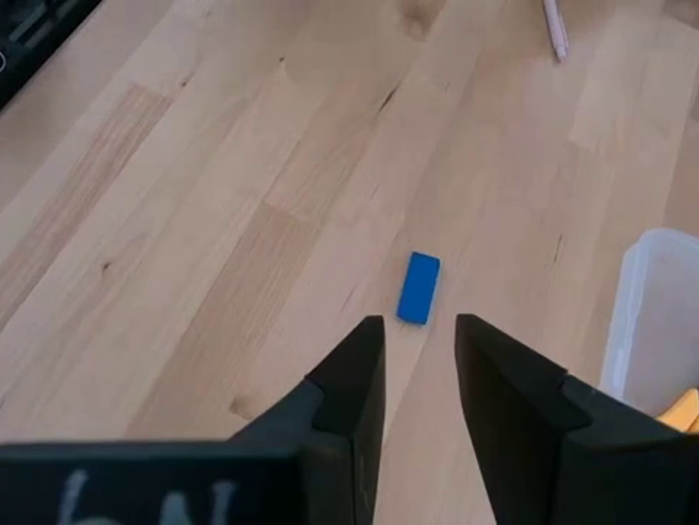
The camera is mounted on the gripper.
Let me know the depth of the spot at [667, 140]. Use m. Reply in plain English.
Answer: It's 0.383 metres away.
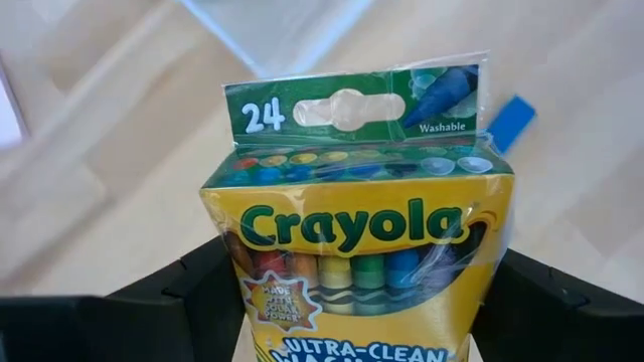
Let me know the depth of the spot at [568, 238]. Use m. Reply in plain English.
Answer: It's 0.244 metres away.
